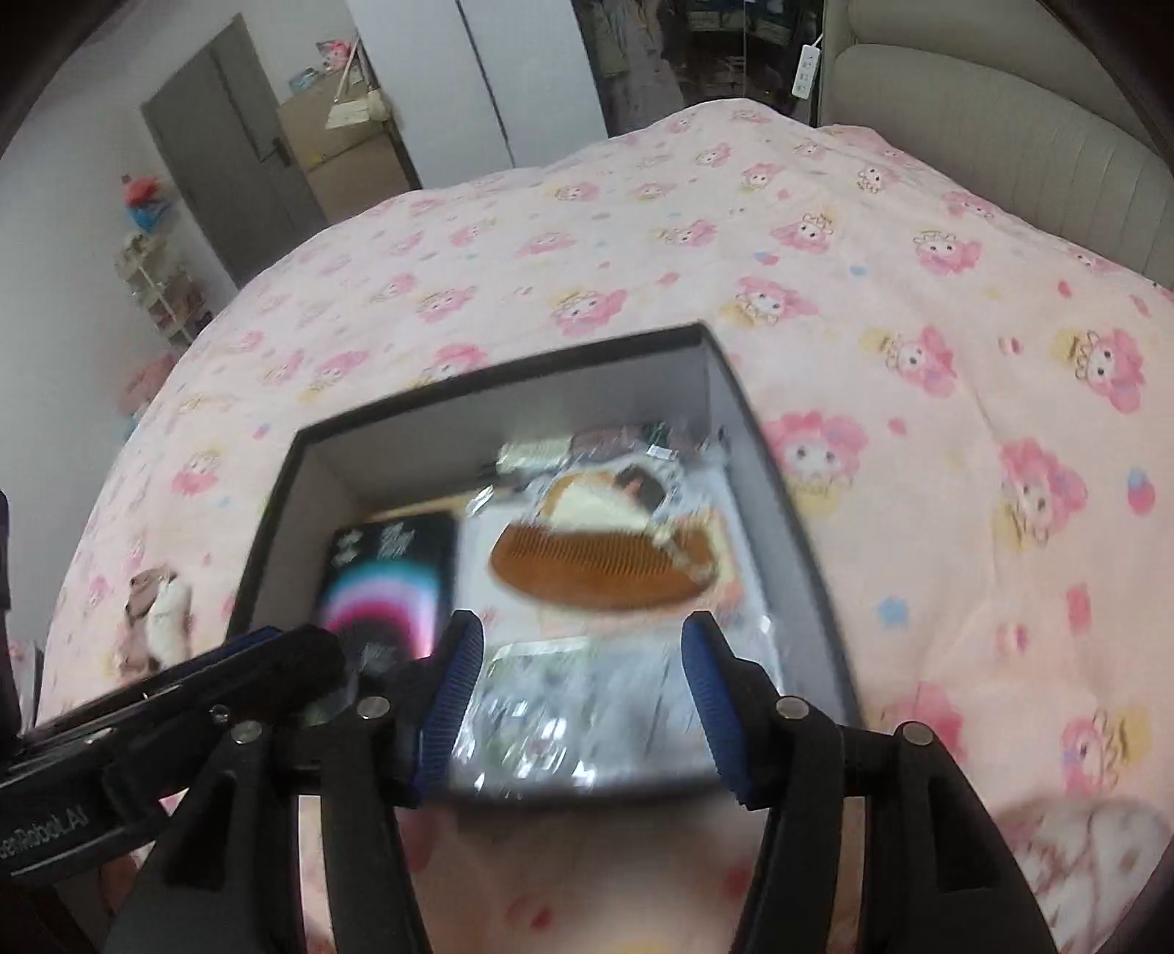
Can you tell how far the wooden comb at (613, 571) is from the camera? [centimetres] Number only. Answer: 23.4
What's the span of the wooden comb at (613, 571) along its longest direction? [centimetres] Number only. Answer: 12.6
